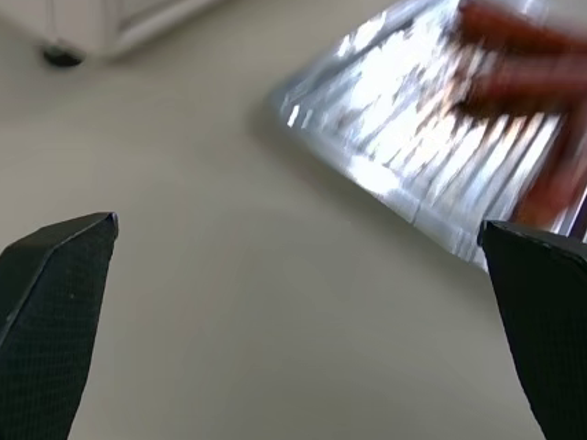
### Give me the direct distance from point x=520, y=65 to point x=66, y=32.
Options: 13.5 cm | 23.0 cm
23.0 cm

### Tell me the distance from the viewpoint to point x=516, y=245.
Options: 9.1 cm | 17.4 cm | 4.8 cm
9.1 cm

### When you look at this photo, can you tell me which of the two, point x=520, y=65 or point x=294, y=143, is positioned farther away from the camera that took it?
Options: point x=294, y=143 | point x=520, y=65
point x=520, y=65

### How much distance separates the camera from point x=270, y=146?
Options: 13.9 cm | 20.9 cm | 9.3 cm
20.9 cm

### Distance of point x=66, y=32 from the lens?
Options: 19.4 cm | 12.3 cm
19.4 cm

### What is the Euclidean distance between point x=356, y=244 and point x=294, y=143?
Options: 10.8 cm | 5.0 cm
5.0 cm

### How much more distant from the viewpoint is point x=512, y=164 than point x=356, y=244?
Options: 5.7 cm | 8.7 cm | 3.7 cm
5.7 cm

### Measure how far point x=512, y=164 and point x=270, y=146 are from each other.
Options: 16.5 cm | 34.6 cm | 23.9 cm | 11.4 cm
11.4 cm

